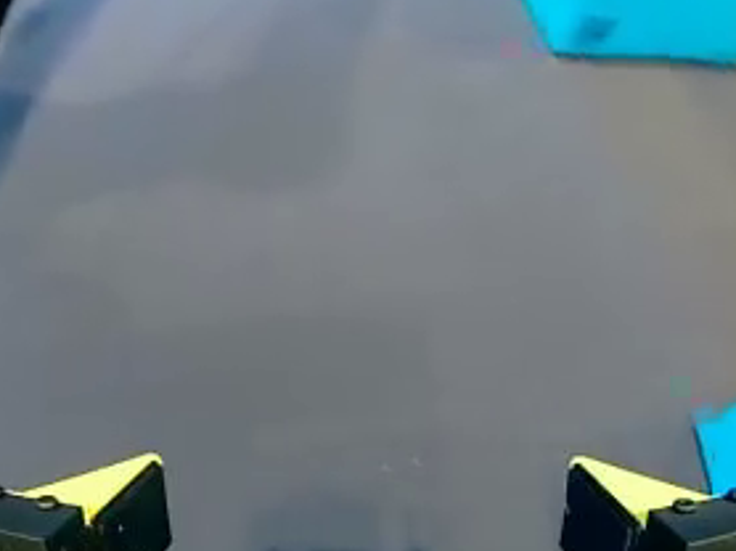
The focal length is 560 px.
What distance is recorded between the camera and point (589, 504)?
105mm

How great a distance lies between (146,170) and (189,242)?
88mm

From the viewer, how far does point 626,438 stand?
1.285ft

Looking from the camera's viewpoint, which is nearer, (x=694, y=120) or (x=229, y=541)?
(x=229, y=541)

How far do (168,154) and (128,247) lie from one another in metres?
0.10

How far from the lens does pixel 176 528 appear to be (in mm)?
349

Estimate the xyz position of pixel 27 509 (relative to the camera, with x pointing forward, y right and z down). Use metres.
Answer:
(0.076, -0.057, 0.040)

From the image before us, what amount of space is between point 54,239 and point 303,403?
26.2cm

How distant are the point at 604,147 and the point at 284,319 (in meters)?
0.35

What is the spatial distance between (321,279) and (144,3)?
0.41 meters

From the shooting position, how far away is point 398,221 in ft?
1.50

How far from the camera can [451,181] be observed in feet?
1.56

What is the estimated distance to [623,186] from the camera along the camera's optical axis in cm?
48.8

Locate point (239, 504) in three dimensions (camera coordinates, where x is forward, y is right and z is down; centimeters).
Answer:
(36.0, -8.9, 16.0)

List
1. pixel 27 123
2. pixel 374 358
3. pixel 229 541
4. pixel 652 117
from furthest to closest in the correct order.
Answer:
pixel 652 117 → pixel 27 123 → pixel 374 358 → pixel 229 541

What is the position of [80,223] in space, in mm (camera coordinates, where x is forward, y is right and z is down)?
(442, -251, -44)

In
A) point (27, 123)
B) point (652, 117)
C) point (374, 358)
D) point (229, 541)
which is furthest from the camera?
point (652, 117)

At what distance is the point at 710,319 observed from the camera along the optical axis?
1.433 ft

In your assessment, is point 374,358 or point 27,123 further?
point 27,123

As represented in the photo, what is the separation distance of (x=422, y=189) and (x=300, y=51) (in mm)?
201

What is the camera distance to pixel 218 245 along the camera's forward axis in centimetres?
44.0

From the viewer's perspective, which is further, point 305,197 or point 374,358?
point 305,197

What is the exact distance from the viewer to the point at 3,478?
0.35 metres
